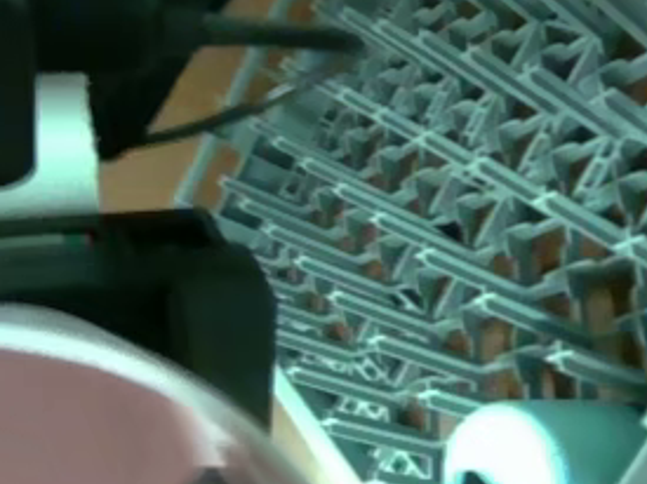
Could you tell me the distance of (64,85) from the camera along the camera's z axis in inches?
5.23

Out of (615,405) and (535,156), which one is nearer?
(615,405)

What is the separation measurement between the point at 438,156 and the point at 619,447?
27.2cm

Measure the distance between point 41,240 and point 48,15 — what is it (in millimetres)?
46

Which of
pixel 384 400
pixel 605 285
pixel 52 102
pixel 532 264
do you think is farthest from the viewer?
pixel 384 400

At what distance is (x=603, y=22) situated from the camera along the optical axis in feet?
1.484

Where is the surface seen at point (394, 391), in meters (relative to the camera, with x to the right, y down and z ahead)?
(0.047, 0.098, 0.503)

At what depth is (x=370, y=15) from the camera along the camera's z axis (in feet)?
2.170

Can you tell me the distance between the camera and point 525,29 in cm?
50.4

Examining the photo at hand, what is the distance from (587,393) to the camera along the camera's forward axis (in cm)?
38.1

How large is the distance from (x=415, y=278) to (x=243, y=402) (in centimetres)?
38.8

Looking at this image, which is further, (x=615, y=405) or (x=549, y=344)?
(x=549, y=344)

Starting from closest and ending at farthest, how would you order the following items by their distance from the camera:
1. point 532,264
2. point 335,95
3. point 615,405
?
point 615,405
point 532,264
point 335,95

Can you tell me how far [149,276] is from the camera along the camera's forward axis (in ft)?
0.468

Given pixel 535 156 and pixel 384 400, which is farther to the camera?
pixel 384 400

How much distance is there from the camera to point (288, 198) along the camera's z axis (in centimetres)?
67.8

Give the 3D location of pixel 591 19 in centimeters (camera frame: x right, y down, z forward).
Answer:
(16.2, -13.5, 45.5)

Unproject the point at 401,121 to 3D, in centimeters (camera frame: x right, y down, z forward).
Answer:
(5.9, -9.1, 57.0)

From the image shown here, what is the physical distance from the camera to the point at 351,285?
0.546 metres

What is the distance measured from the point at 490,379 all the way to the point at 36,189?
34.6 centimetres

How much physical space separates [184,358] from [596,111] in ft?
1.176

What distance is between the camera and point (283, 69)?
2.157ft

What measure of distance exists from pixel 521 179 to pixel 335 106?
0.810 ft
